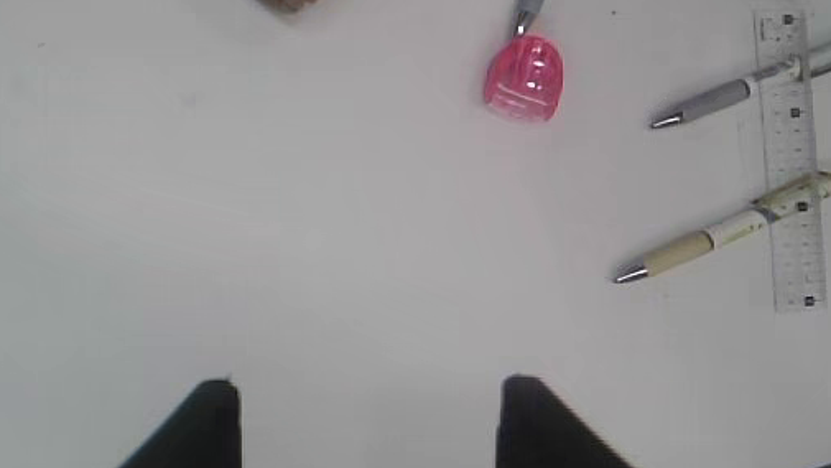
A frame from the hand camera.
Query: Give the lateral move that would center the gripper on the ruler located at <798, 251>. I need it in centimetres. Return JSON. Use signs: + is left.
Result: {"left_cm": -23.5}
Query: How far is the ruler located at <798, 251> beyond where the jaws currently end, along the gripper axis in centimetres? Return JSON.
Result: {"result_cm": 30.6}
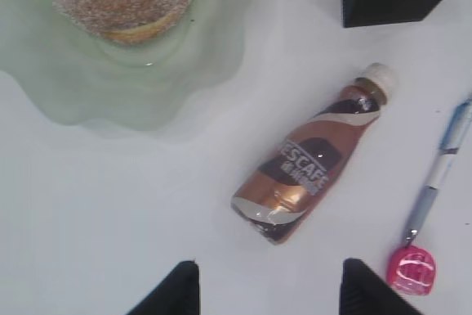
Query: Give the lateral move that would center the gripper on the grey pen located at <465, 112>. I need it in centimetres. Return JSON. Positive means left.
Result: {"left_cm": -17.3}
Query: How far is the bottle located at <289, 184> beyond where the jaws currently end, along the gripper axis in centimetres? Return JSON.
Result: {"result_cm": 18.1}
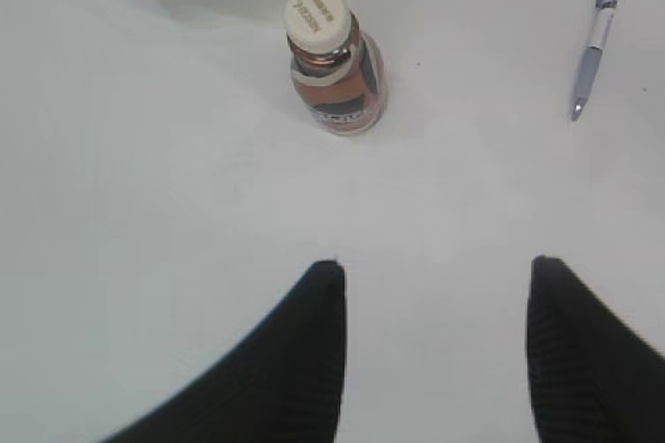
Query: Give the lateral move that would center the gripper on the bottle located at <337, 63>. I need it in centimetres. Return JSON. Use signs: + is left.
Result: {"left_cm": 5.0}
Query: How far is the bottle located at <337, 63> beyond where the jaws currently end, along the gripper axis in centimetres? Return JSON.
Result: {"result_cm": 23.1}
